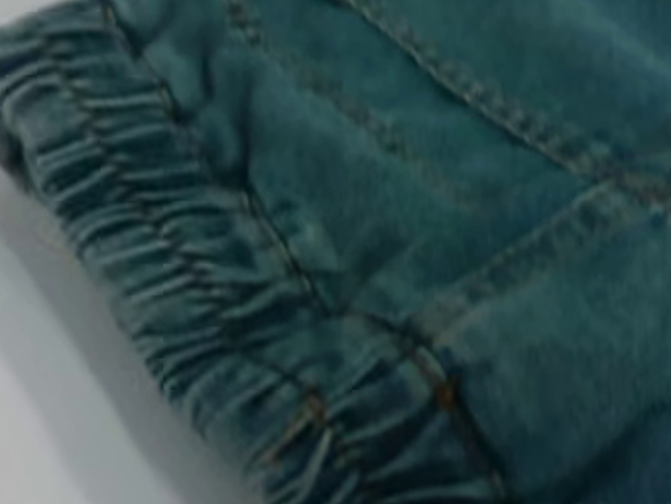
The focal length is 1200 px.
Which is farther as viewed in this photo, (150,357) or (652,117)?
(652,117)

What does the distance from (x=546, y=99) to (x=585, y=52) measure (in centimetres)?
2.7

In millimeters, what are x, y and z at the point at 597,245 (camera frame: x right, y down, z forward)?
(58, -2, 268)

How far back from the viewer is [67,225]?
26.8 cm

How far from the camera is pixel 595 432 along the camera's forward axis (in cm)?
24.1

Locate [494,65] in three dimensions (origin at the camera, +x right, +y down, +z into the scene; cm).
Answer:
(4.6, -5.3, 34.3)

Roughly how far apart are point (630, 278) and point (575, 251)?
0.045ft

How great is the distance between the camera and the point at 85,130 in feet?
0.912

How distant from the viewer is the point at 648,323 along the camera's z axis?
25.5 cm

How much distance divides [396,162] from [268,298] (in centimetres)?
5.8

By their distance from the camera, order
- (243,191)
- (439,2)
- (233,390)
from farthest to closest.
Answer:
(439,2)
(243,191)
(233,390)

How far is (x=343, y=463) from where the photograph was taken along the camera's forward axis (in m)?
0.235

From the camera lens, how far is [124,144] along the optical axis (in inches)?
11.08

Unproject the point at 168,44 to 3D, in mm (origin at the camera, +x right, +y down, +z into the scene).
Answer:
(-43, -54, 310)

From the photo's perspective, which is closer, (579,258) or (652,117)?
(579,258)

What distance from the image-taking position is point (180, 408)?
247 millimetres

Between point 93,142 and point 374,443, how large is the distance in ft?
0.321

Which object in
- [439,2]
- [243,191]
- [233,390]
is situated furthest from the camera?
[439,2]

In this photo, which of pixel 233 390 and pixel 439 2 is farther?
pixel 439 2

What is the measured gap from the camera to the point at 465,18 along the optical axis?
0.357 m

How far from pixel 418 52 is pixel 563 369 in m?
0.127

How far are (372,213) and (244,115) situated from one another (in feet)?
0.148

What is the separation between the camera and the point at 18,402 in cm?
25.0
